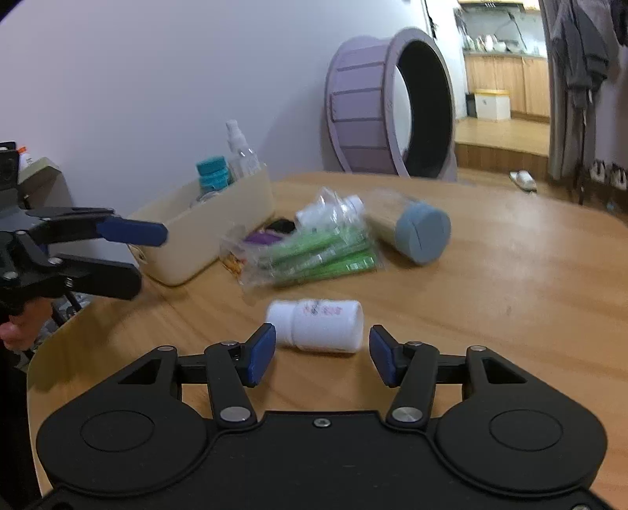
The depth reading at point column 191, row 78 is 29.4 inches.
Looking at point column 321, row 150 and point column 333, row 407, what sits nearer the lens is point column 333, row 407.
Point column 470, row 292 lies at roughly 8.1 inches from the camera.
